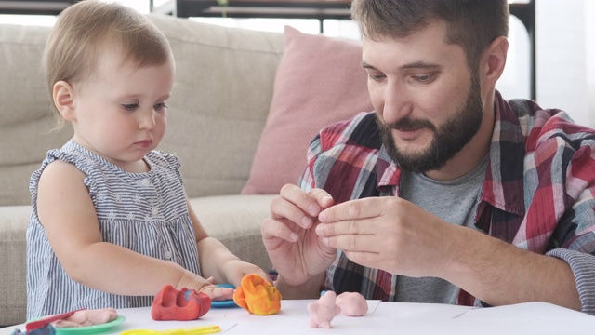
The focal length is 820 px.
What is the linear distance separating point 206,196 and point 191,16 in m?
1.12

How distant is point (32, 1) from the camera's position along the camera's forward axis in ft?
12.2

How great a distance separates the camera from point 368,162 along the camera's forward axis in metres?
1.62

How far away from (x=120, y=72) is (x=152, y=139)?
14 cm

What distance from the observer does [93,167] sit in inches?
56.6

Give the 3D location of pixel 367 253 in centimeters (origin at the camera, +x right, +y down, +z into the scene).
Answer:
(10, 12, 113)

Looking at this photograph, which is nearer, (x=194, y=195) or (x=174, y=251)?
(x=174, y=251)

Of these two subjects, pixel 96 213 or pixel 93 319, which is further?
pixel 96 213

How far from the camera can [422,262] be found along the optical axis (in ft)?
3.76

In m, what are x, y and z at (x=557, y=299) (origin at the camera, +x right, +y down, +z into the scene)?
(0.38, 0.19, 1.20)

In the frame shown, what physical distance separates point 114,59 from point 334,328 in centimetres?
71

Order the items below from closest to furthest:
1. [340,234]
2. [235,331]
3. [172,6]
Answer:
[235,331] < [340,234] < [172,6]

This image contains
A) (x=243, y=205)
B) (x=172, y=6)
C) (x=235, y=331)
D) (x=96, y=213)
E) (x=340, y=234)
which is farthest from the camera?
(x=172, y=6)

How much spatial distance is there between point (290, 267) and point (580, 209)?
476 mm

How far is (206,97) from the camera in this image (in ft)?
9.21

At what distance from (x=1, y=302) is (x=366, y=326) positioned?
51.2 inches

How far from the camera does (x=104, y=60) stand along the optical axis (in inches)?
56.5

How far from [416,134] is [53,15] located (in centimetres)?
273

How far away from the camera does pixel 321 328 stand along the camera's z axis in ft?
3.12

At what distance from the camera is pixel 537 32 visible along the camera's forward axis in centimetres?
403

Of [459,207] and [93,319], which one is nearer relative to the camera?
[93,319]

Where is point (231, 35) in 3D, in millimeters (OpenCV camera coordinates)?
(-240, -475, 2955)

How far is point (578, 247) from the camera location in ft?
4.17
